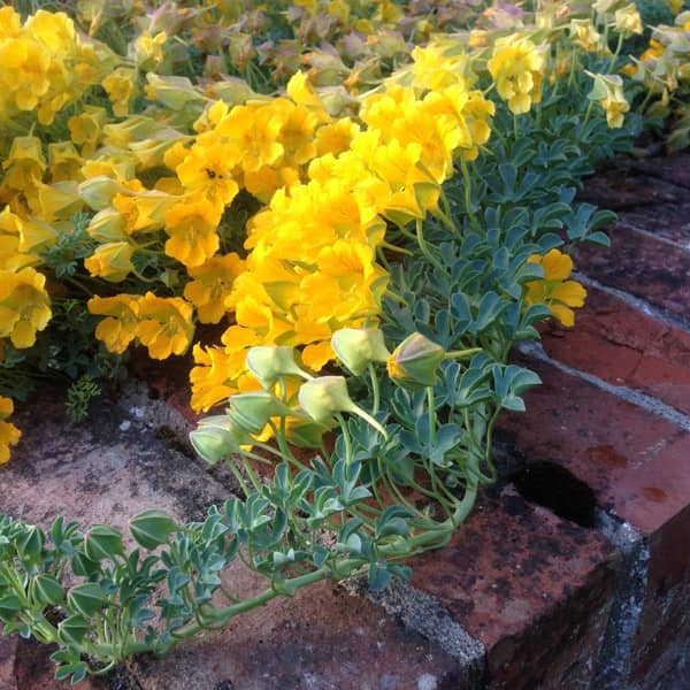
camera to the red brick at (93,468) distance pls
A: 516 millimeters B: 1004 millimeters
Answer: A: 516 millimeters
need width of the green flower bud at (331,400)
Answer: 16 millimeters
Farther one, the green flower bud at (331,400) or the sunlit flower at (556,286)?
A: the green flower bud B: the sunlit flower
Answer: B: the sunlit flower
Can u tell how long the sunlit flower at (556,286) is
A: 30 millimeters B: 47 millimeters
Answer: A: 30 millimeters
